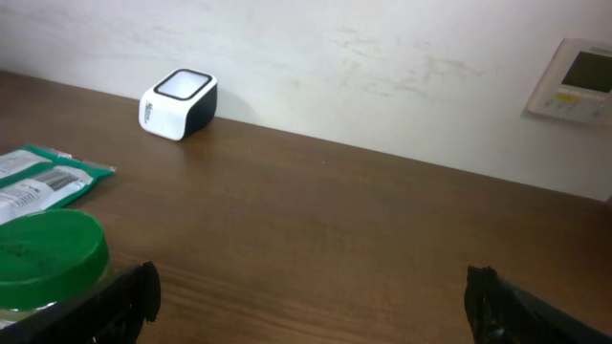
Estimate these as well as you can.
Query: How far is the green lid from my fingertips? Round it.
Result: 18 centimetres
